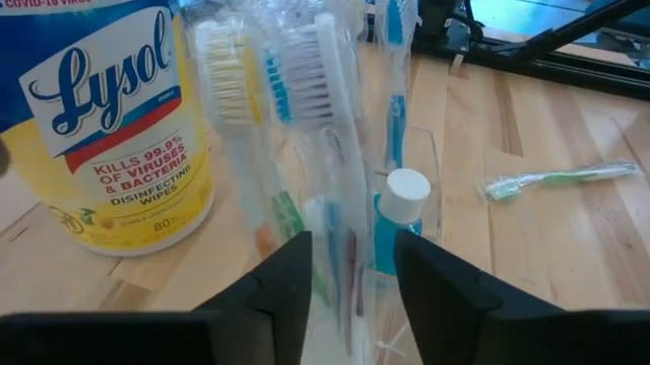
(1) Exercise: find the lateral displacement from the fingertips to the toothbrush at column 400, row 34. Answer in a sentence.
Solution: Measured left/right from the fingertips, the toothbrush at column 400, row 34 sits 2.0 cm to the right.
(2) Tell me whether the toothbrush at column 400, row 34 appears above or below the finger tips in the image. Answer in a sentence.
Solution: The toothbrush at column 400, row 34 appears above the finger tips in the image.
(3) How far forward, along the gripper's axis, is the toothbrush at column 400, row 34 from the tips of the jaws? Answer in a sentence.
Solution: The remaining forward travel before the fingers are even with the toothbrush at column 400, row 34 is 5.3 cm.
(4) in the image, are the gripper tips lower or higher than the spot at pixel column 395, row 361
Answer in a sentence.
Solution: In the image, the gripper tips appear higher than the spot at pixel column 395, row 361.
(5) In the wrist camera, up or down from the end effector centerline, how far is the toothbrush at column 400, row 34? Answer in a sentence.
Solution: In tool coordinates, the vertical delta from the gripper's pointing axis to the toothbrush at column 400, row 34 is 6.8 cm up.
